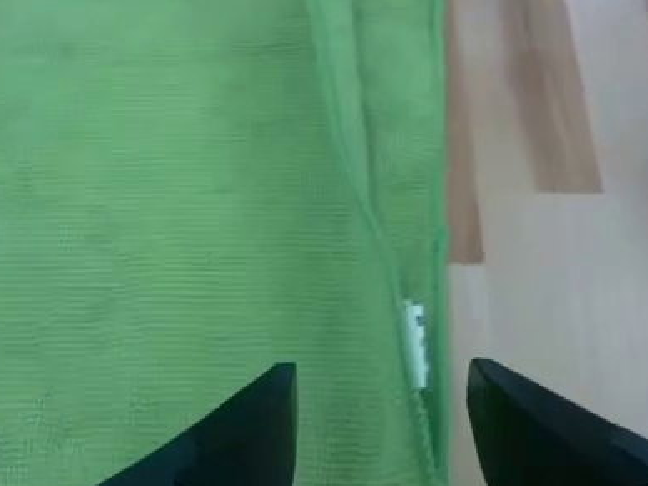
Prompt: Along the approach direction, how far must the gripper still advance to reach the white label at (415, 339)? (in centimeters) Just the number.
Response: 5.1

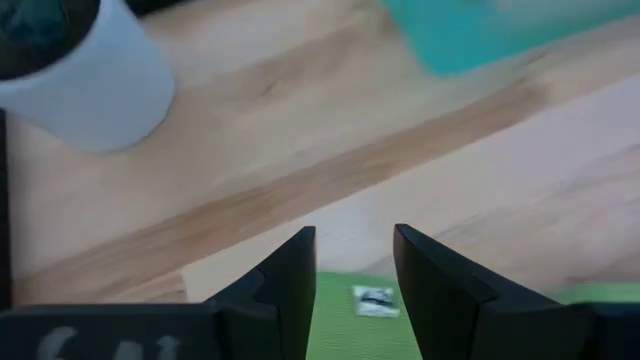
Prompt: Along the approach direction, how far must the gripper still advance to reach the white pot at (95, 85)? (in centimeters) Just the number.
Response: 8.9

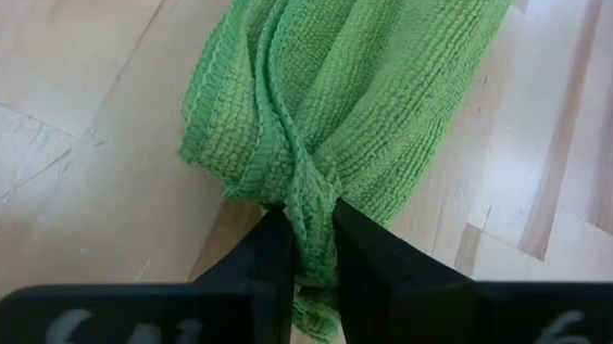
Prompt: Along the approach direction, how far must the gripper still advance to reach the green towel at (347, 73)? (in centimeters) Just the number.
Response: 2.0

